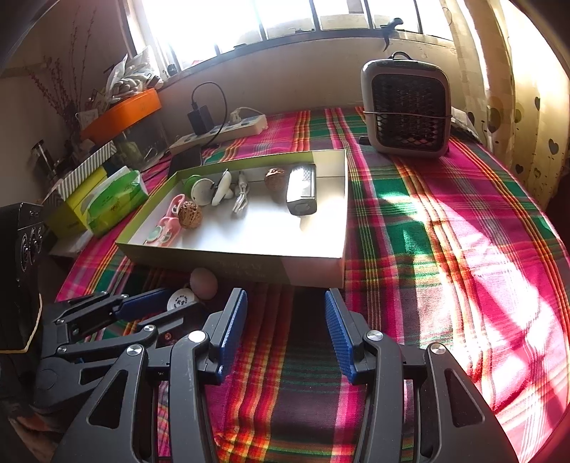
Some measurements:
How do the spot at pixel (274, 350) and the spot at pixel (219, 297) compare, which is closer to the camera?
That would be the spot at pixel (274, 350).
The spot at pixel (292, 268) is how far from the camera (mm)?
140 millimeters, roughly.
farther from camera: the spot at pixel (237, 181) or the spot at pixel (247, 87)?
The spot at pixel (247, 87) is more distant.
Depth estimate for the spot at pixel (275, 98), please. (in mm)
The spot at pixel (275, 98) sits about 506 millimeters away.
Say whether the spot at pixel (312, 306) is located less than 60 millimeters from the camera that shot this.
No.
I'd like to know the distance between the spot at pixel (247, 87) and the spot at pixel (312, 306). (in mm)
Somewhere around 589 millimeters.
